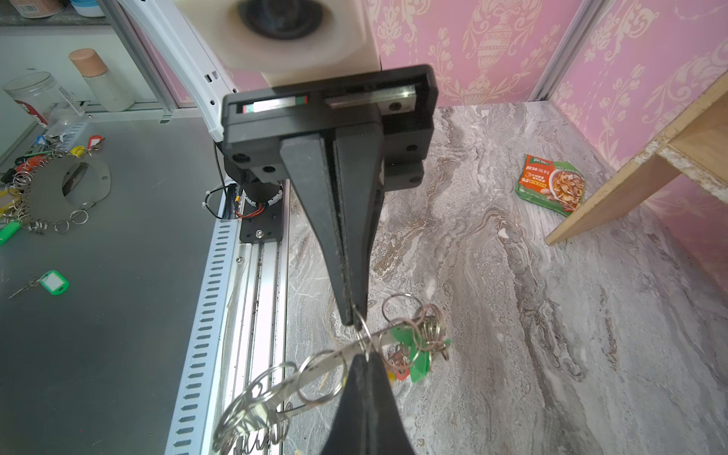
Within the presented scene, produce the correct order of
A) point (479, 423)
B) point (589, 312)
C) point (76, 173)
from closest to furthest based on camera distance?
point (479, 423) < point (589, 312) < point (76, 173)

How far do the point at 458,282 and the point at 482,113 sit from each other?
1.540ft

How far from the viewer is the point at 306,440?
0.303m

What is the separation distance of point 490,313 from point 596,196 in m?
0.218

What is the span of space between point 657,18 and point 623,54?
6.7cm

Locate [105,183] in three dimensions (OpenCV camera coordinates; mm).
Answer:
(-508, -70, 498)

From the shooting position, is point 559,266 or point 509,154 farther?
point 509,154

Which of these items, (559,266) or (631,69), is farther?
(631,69)

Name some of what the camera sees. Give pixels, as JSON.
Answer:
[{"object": "red-tagged key", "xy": [400, 372]}]

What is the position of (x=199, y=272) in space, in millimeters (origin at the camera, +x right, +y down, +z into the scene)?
(-267, 77, 410)

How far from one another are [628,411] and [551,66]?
2.486 feet

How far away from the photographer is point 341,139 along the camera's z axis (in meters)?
0.108

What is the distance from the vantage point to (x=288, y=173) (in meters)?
0.111

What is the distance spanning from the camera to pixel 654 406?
13.08 inches

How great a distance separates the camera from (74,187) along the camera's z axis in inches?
19.28

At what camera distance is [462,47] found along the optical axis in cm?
64.6

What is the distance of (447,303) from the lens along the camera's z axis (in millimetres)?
397

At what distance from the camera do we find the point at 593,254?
0.454 metres
